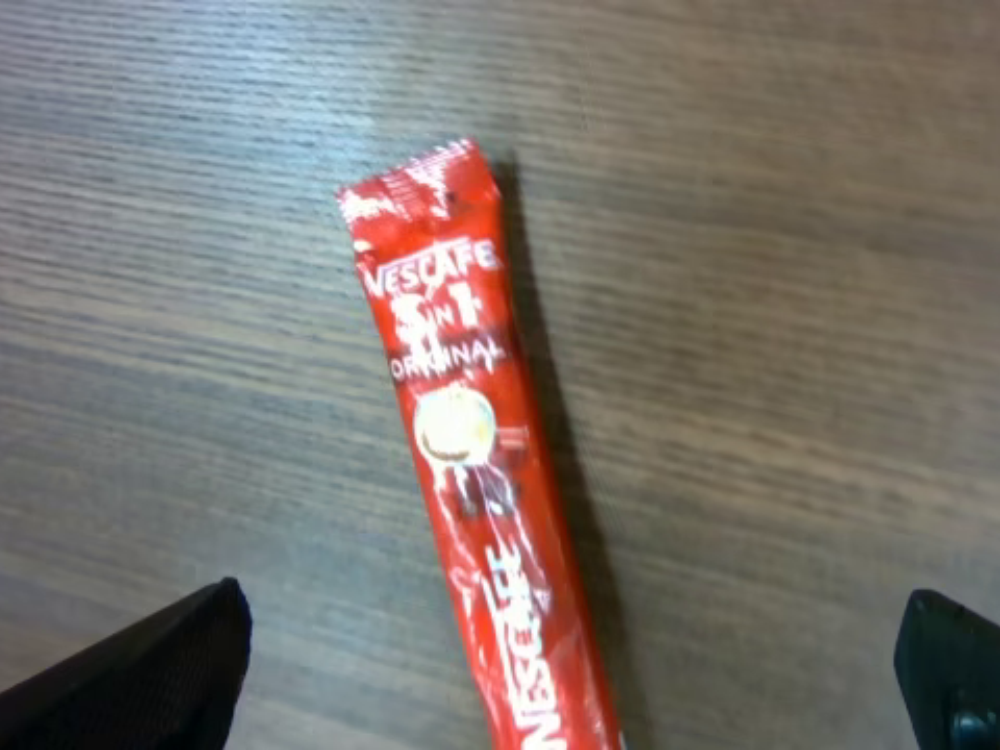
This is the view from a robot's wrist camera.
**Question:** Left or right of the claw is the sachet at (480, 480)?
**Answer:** left

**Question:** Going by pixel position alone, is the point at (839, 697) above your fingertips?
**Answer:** no

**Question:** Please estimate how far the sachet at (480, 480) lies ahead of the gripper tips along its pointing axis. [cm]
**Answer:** 4.4

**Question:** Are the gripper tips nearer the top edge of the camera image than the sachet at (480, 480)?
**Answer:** no

